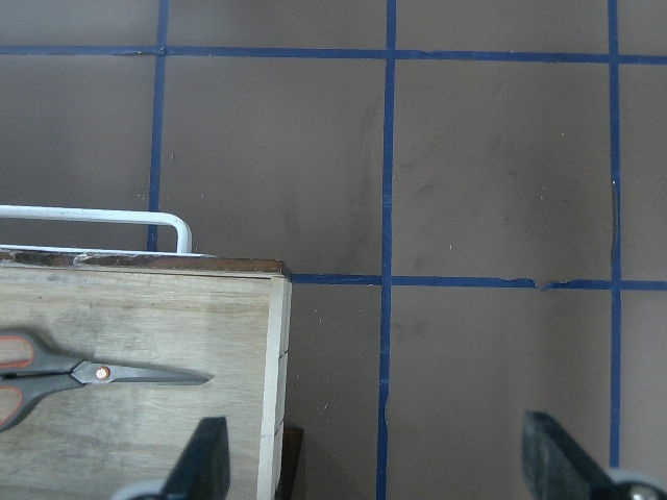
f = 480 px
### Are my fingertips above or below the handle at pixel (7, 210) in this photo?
below

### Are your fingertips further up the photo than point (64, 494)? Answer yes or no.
yes

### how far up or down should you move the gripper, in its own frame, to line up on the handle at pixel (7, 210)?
up: 6.7 centimeters

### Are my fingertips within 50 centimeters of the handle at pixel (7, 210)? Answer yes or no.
yes

